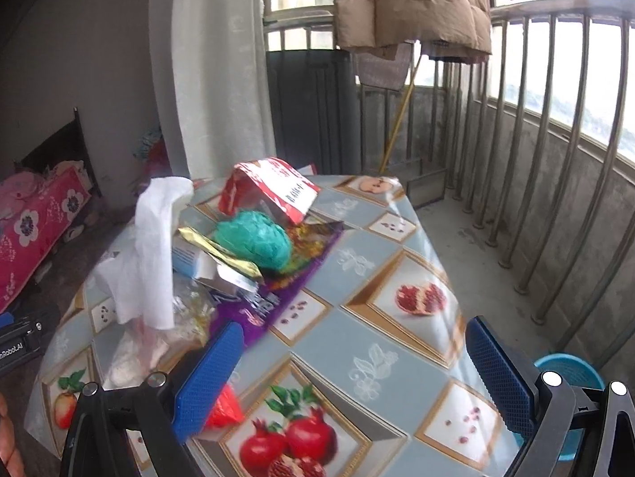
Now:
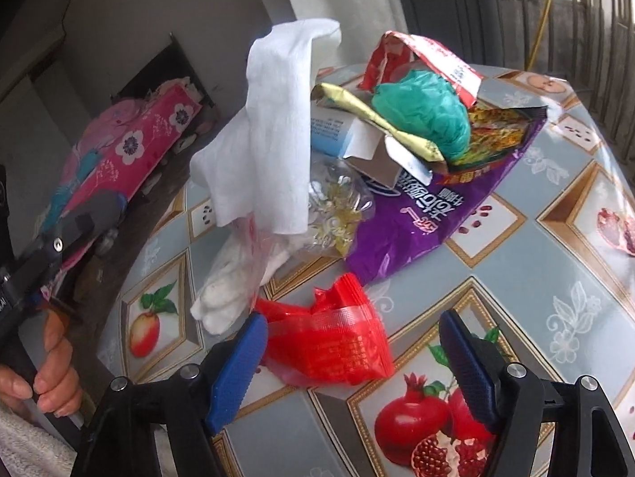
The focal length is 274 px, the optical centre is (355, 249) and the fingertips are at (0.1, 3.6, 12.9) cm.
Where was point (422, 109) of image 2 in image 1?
[245, 241]
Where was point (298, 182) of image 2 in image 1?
[166, 298]
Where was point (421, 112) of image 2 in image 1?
[244, 242]
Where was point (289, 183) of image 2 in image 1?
[162, 298]
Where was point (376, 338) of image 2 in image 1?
[230, 399]
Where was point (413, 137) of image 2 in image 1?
[239, 262]
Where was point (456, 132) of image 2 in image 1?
[274, 251]
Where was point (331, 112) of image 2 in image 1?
[188, 245]
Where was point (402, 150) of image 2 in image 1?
[231, 271]
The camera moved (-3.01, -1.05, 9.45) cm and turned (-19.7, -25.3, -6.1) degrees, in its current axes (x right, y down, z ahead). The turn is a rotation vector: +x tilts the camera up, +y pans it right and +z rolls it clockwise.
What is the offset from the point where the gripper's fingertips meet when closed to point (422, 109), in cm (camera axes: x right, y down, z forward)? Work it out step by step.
Same point in image 1: (245, 241)
Lens distortion: too large to triangulate
Depth ≈ 16.8 cm
Right of the camera ≈ 4.6 cm
Down from the camera ≈ -9.6 cm
From the fingertips = (right, down, depth) − fingertips = (4.6, -9.6, 16.8) − (0.1, 3.6, 12.9) = (4.5, -13.2, 3.9) cm
Between the fingers? no
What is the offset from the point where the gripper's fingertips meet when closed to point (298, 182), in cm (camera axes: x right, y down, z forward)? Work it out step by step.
Same point in image 1: (166, 298)
Lens distortion: too large to triangulate
Depth ≈ 14.0 cm
Right of the camera = (x − centre x) × depth ÷ focal length = (298 − 355) × 14.0 ÷ 274 = -2.9 cm
Down from the camera = (y − centre y) × depth ÷ focal length = (182 − 249) × 14.0 ÷ 274 = -3.4 cm
From the fingertips = (right, down, depth) − fingertips = (-2.9, -3.4, 14.0) − (0.1, 3.6, 12.9) = (-3.0, -7.0, 1.1) cm
Between the fingers? no
